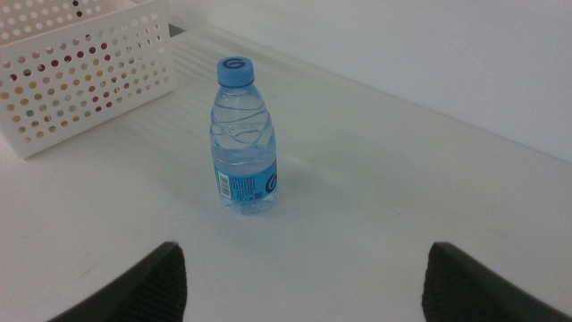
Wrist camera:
In actual dimensions, is the bottle or the blue cap located at x=235, y=67 shorter in length?
Answer: The blue cap.
How far should the bottle located at x=243, y=139 move left/right, up/down and forward/back, in the camera's frame, to reach where the blue cap located at x=235, y=67 is?
Answer: Left by 0.004 m, then up by 0.061 m, then back by 0.026 m.
